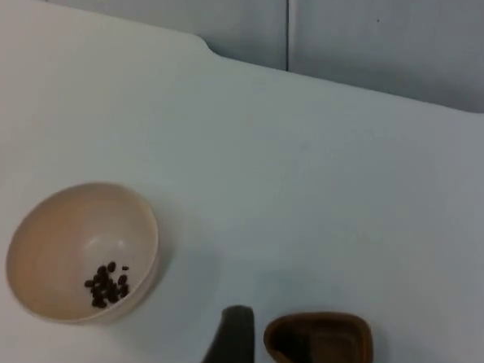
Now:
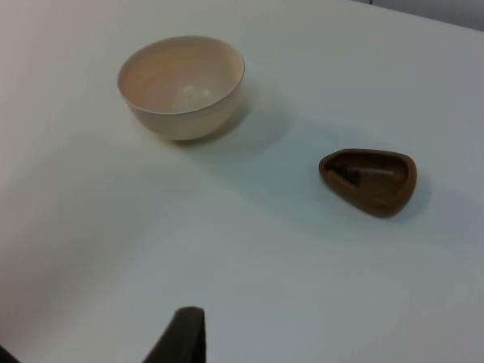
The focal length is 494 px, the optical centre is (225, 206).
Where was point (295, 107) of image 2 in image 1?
[224, 240]
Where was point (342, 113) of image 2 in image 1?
[276, 243]
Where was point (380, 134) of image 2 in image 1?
[322, 270]
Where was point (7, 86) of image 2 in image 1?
out of view
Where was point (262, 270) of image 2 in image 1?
out of view
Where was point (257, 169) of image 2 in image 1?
[194, 345]
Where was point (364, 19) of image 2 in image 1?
[281, 95]
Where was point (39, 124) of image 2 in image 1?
out of view
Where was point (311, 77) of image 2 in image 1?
[235, 192]
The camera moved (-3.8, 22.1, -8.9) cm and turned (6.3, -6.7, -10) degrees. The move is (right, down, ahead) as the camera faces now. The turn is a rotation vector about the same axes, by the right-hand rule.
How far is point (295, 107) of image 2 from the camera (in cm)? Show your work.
In image 1: (224, 240)
Lens distortion: small
Without the rotation = (224, 240) rotated by (-6.3, 6.7, 10) degrees = (271, 300)
Shift in y = 300 - 107 = 193 px
Pixels from centre = 300 - 206 = 94 px
Depth = (focal length * move down - pixels from centre * move ahead) / shift = (494 * 22.1 - 94 * (-8.9)) / 193 = (10917.4 - (-836.6)) / 193 = 11754 / 193 = 60.9 cm
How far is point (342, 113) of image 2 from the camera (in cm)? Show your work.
In image 1: (276, 243)
Lens distortion: small
Without the rotation = (276, 243) rotated by (-6.3, 6.7, 10) degrees = (324, 313)
Shift in y = 313 - 113 = 200 px
Pixels from centre = 313 - 206 = 107 px
Depth = (focal length * move down - pixels from centre * move ahead) / shift = (494 * 22.1 - 107 * (-8.9)) / 200 = (10917.4 - (-952.3)) / 200 = 11869.7 / 200 = 59.3 cm
